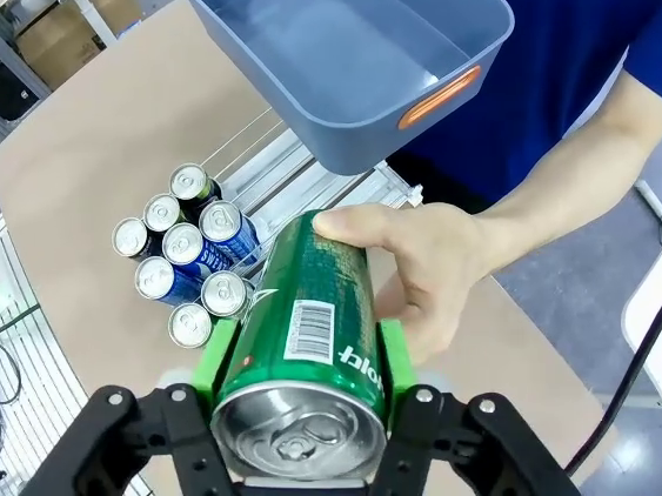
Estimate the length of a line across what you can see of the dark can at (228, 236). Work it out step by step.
Real size ≈ 5.0 cm
Opposite edges: (218, 247), (247, 218)
Size in pixels = √((247 − 218)² + (247 − 218)²) = 41 px
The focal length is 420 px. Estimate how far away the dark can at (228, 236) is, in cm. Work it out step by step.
Depth = focal length × real size ÷ size in pixels = 420 × 5.0 ÷ 41 = 51.2 cm
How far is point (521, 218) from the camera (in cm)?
28.2
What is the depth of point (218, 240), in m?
0.490
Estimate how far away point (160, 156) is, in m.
0.697
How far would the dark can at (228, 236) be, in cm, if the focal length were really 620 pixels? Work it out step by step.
Depth = focal length × real size ÷ size in pixels = 620 × 5.0 ÷ 41 = 75.6 cm
